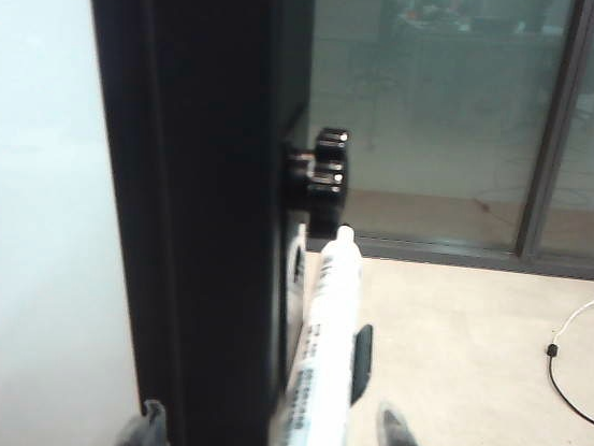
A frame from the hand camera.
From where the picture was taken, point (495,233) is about 194 centimeters away.
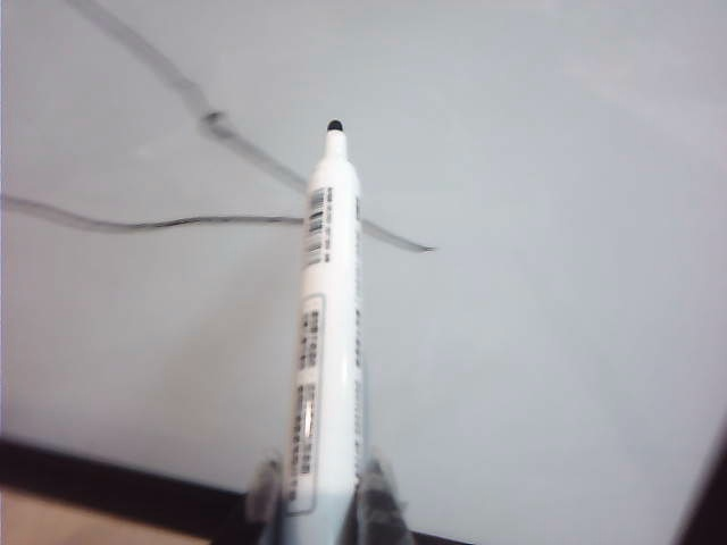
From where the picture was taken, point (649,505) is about 28 centimeters away.
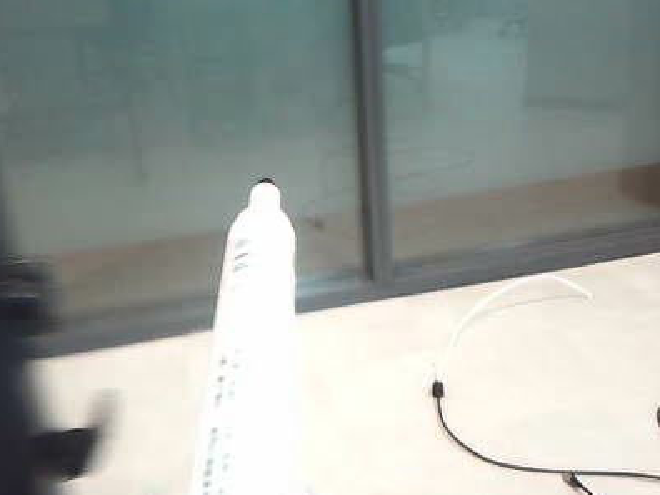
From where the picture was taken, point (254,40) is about 190 centimeters away.
